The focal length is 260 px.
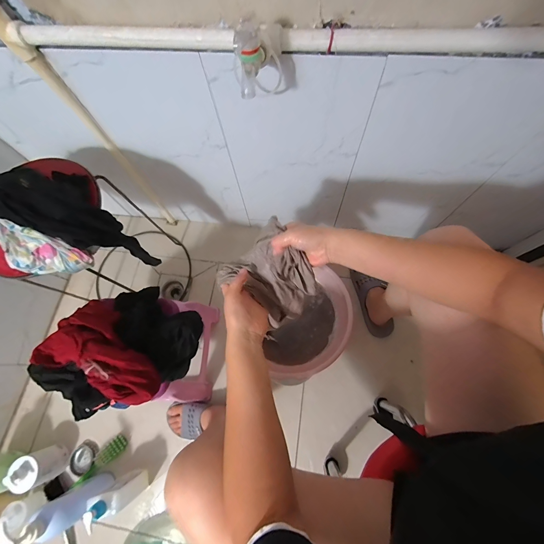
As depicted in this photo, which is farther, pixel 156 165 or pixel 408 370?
pixel 408 370

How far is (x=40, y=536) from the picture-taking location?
588 millimetres

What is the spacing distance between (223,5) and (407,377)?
99.6 cm

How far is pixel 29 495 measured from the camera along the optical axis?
2.543 ft

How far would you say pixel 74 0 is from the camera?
15.94 inches

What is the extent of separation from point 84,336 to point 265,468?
1.202 feet

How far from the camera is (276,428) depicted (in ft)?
1.168

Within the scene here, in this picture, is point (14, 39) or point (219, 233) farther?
point (219, 233)

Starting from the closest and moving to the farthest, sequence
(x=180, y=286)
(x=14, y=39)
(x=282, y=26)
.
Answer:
(x=282, y=26), (x=14, y=39), (x=180, y=286)

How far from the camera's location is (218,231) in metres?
1.057

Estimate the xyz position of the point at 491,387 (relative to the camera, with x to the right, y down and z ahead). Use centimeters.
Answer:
(31.6, 16.6, 38.0)

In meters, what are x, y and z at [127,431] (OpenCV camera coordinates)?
(-0.453, 0.499, 0.828)

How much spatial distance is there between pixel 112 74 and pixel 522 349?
2.653 ft

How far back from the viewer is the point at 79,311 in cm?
49.4

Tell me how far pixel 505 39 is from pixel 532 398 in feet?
1.591

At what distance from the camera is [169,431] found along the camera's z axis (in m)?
0.834

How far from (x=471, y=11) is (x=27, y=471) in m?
1.334

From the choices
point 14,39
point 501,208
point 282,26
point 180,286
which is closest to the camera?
point 282,26

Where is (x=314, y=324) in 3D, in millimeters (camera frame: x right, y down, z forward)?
(135, 165, 835)

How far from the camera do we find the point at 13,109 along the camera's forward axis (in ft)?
2.116

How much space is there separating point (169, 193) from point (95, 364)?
1.997 feet

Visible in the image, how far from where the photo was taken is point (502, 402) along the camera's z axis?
373 mm
